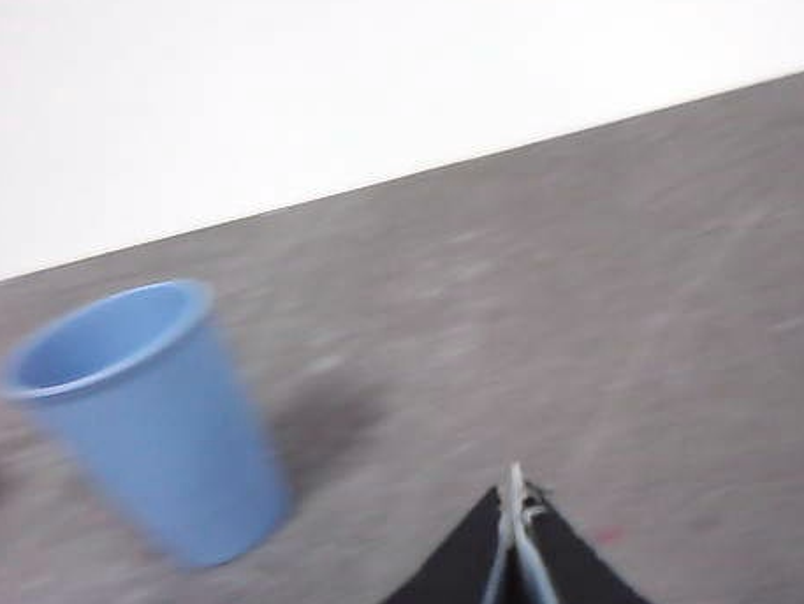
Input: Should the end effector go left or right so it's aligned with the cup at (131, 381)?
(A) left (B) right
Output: (A) left
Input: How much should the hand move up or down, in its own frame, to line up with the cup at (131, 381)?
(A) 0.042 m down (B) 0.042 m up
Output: (A) 0.042 m down
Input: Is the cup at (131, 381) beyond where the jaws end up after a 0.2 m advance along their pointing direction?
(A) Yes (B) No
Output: (B) No
